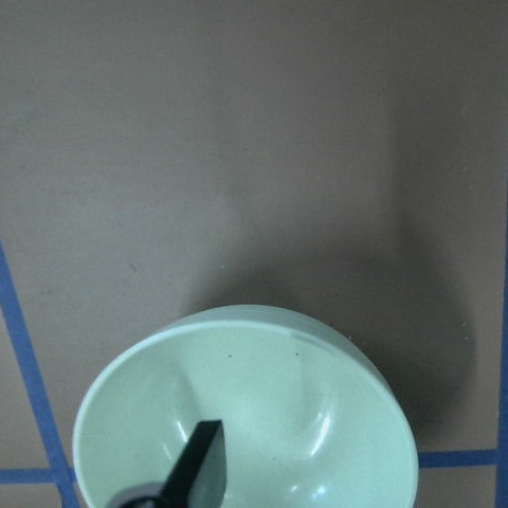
end effector approach offset of the green bowl @ (318,431) = 74 mm.
lateral correction for the green bowl @ (318,431) = Left.
